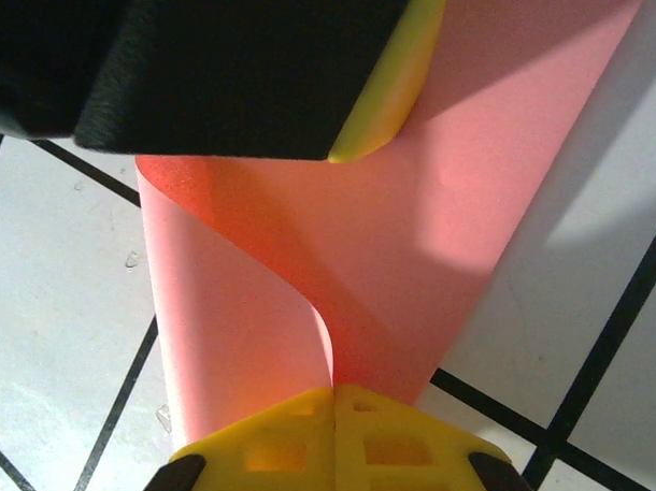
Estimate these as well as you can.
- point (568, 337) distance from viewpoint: 0.09 meters
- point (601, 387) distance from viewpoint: 0.08 meters
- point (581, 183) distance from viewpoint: 0.09 meters
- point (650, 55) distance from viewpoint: 0.09 meters
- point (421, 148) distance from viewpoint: 0.10 meters
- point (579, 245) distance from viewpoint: 0.09 meters
